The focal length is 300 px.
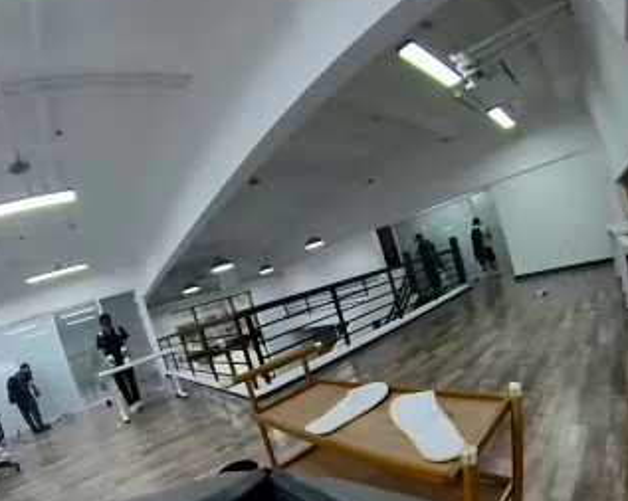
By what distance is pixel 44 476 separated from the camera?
5.510 feet

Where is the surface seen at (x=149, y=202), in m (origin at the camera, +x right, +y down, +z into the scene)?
(-2.653, -0.883, 4.586)

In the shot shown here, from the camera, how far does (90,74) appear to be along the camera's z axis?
2137 millimetres

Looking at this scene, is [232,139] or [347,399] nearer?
[347,399]

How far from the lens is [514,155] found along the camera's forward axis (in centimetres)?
500.6

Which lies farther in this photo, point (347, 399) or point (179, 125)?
point (179, 125)

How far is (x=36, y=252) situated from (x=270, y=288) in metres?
4.815

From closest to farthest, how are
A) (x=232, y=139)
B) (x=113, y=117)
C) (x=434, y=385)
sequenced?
(x=434, y=385), (x=232, y=139), (x=113, y=117)

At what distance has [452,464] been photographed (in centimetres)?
36.7

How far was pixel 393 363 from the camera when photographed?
3.020m

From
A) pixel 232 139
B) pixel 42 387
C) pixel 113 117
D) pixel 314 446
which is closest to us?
pixel 314 446

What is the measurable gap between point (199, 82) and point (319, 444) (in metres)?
3.215

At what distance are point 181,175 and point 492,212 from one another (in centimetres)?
514.1

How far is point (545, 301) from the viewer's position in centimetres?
356.4

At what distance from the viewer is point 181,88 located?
2929mm

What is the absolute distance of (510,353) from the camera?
7.616ft

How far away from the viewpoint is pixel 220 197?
9.463ft

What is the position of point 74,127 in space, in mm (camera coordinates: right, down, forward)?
(-2605, -1555, 2797)

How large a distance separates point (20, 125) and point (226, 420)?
12.511 ft

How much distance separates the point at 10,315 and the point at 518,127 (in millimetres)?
9881

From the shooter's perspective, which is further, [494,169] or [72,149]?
[494,169]

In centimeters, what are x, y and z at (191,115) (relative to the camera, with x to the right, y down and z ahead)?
(-121.9, -145.1, 296.9)

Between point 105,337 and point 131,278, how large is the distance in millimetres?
1793
